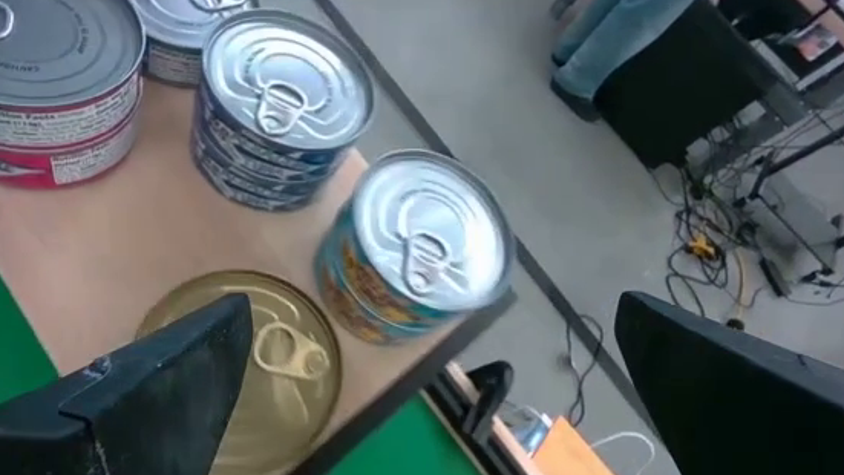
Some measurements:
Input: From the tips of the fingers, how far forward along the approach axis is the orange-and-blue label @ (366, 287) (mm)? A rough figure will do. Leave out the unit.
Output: 109
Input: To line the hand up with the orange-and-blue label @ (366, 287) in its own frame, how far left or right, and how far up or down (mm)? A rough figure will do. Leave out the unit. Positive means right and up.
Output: [-26, -45]
